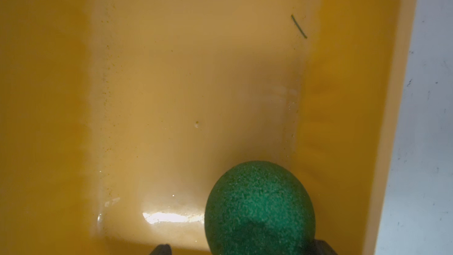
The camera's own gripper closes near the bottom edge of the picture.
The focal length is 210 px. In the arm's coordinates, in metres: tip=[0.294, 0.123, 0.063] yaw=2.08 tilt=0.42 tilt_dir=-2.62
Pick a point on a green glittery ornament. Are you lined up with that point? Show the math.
Green glittery ornament: at (258, 212)
Where the gripper would land: (230, 254)
Gap right in the image: about 0.011 m
Gap up in the image: about 0.020 m
Image right, in the arm's axes = (cos(yaw), sin(yaw)) = (cos(2.08), sin(2.08)) = (-0.487, 0.873)
Image up, in the arm's axes = (-sin(yaw), cos(yaw)) = (-0.873, -0.487)
Move = gap right * image right + gap up * image up = 0.011 * (-0.487, 0.873) + 0.020 * (-0.873, -0.487) = (-0.023, 0.000) m
Goal = tip + move = (0.294, 0.123) + (-0.023, 0.000) = (0.271, 0.123) m
Distance to move = sqrt((-0.023)^2 + 0.000^2) = 0.023 m
Lined up (within 0.02 m)? 0.023 >= 0.02, so no
